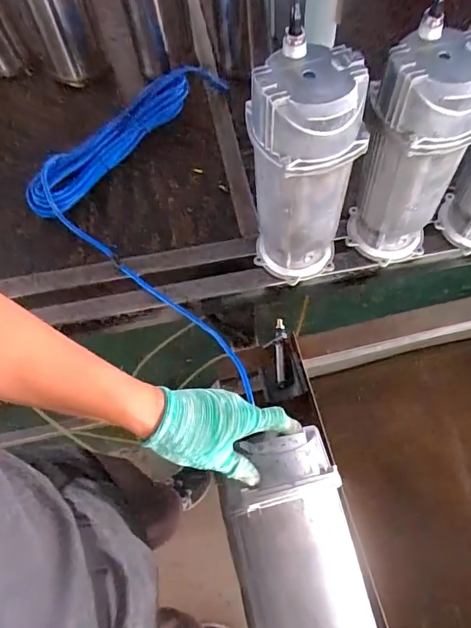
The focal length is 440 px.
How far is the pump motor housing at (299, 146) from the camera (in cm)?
59.1
